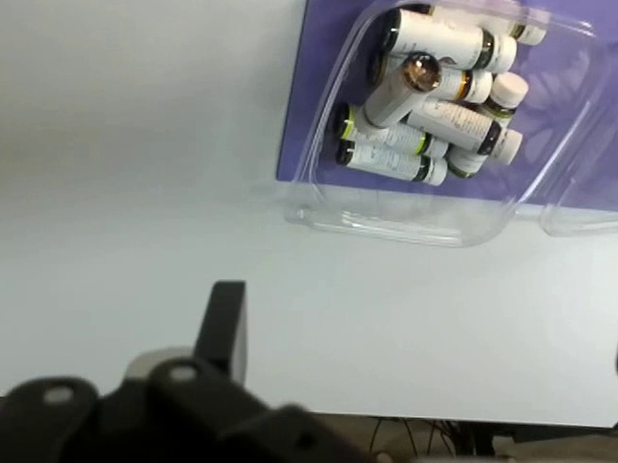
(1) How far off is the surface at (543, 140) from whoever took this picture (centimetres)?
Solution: The depth is 50.9 cm.
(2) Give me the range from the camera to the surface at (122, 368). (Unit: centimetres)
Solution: The camera is 72.5 cm from the surface at (122, 368).
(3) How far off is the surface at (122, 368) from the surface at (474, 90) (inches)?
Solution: About 18.5 in.
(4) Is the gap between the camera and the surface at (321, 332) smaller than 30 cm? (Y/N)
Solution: N
